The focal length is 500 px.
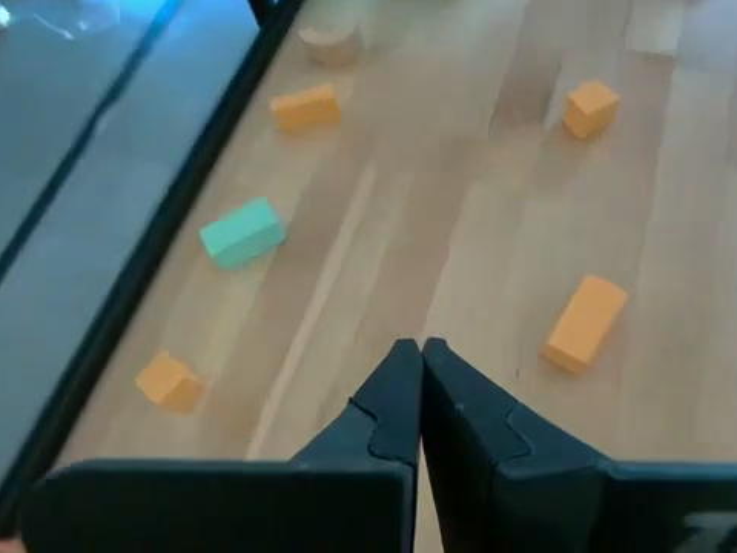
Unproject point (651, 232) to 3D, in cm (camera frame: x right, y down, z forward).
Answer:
(21.6, -3.3, 37.7)

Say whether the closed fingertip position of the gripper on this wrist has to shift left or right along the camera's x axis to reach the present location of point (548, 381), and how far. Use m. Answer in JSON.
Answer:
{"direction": "right", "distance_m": 0.115}

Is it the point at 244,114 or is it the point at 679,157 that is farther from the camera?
the point at 244,114

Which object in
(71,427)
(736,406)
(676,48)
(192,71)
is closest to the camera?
(736,406)

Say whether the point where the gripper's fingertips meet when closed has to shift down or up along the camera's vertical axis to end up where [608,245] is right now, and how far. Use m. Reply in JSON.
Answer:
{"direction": "up", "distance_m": 0.044}

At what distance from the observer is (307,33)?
51.3 centimetres

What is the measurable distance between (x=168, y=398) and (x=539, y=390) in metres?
0.268

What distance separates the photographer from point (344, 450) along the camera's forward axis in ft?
0.199

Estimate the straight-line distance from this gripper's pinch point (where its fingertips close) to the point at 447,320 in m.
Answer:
0.273

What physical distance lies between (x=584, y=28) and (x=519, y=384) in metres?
0.359

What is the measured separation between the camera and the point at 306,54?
1.713 feet

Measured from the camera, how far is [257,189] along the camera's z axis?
18.34 inches

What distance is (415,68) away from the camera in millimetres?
498

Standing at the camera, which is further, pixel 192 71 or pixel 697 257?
pixel 192 71

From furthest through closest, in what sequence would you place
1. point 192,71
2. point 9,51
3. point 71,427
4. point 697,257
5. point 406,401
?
1. point 9,51
2. point 192,71
3. point 71,427
4. point 697,257
5. point 406,401

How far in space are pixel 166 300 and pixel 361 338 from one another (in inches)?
7.06

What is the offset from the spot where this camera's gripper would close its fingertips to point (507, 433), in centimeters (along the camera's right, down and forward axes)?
(0.8, 0.0, -4.5)

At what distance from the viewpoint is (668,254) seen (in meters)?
0.367

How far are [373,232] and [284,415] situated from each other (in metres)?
0.164

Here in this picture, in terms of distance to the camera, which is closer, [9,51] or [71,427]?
[71,427]

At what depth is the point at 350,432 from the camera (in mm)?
65

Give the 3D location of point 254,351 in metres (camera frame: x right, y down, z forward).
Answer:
(-0.091, 0.059, 0.396)

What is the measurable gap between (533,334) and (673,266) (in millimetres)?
115

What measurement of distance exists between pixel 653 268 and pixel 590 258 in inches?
1.73

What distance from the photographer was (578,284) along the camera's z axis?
370 mm

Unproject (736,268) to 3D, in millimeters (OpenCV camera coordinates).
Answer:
(264, -6, 354)

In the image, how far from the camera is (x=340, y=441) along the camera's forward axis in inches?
2.48
